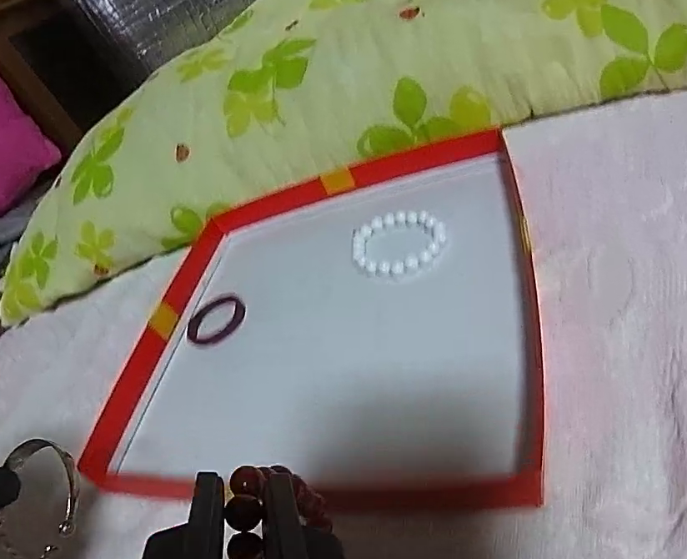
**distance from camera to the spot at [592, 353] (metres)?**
Approximately 0.229 meters.

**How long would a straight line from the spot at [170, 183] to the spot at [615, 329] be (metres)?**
Roughly 0.410 meters.

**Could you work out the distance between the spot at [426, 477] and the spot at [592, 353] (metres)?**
0.101 meters or so.

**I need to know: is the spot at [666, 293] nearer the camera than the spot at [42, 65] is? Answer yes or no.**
Yes.

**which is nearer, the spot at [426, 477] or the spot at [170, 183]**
The nearer one is the spot at [426, 477].

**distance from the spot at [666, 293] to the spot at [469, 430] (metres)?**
It comes to 0.134 meters.

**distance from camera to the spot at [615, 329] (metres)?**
0.234 meters from the camera.

